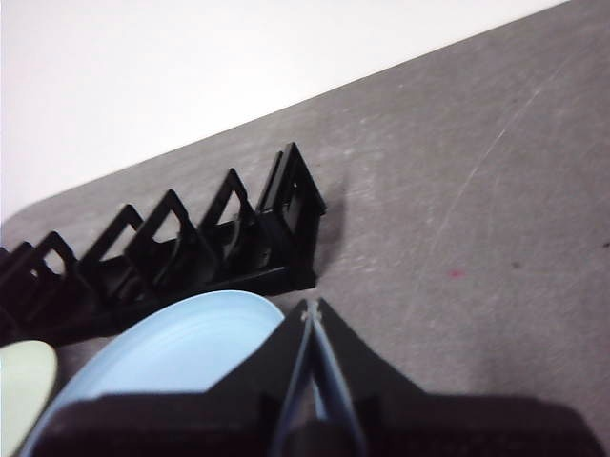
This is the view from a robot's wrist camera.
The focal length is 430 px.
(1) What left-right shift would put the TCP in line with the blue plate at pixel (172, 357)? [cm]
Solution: left by 11.1
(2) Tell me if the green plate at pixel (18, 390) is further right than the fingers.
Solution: no
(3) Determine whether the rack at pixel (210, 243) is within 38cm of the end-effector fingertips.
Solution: yes
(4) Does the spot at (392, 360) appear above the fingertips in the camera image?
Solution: no
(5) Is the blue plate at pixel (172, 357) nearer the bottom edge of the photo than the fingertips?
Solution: yes
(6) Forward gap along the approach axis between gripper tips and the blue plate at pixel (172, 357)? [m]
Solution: 0.168
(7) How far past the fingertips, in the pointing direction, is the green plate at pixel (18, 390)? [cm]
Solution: 19.4
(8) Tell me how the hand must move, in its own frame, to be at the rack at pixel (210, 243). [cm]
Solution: left by 8.1, then down by 6.3, then forward by 19.9
